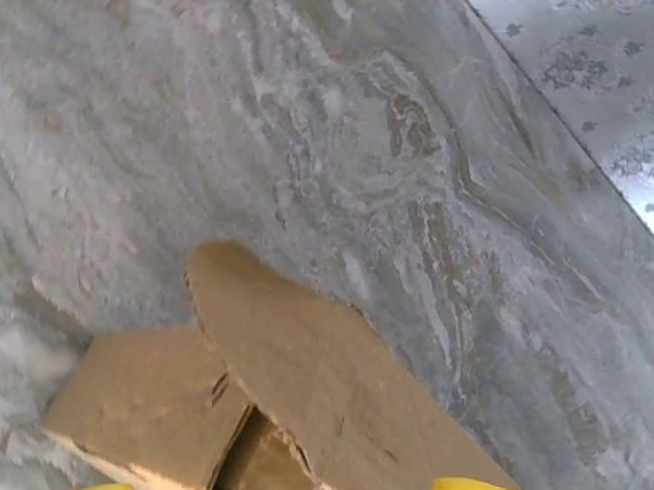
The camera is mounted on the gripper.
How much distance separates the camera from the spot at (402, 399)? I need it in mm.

174mm

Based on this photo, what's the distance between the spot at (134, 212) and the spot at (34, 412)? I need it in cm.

10.5cm

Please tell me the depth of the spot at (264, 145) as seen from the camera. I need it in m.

0.365m

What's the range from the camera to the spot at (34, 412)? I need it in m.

0.263m

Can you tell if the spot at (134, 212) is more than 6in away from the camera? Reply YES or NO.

YES

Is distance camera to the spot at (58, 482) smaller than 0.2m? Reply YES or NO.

NO

